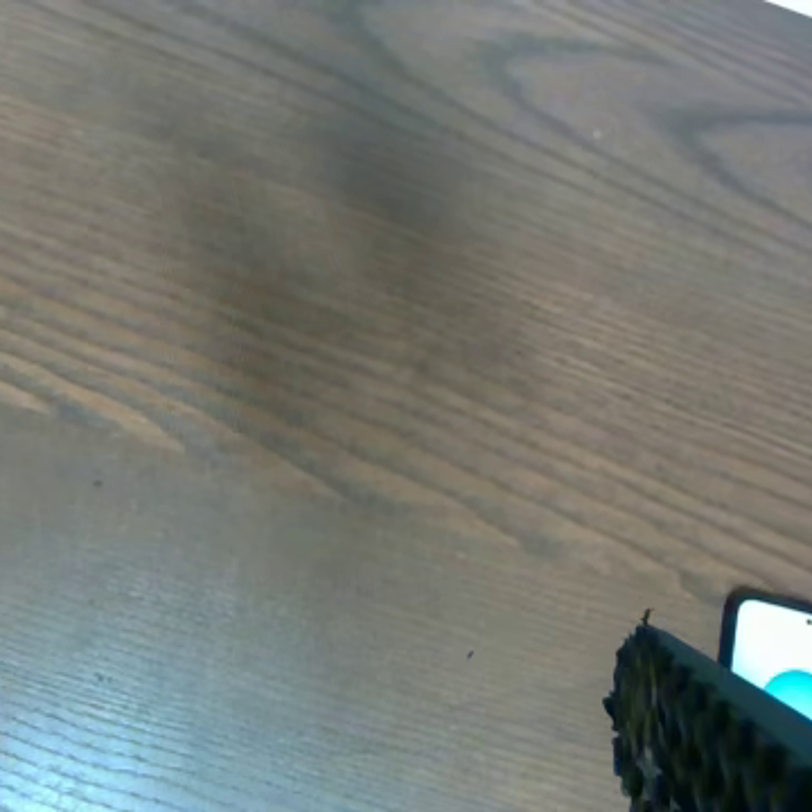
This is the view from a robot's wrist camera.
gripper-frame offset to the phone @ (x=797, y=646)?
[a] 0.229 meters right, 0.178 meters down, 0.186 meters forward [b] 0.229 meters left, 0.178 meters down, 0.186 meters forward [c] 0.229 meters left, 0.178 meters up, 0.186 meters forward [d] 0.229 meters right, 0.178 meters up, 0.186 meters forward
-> a
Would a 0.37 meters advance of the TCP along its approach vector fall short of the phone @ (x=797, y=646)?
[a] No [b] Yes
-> a
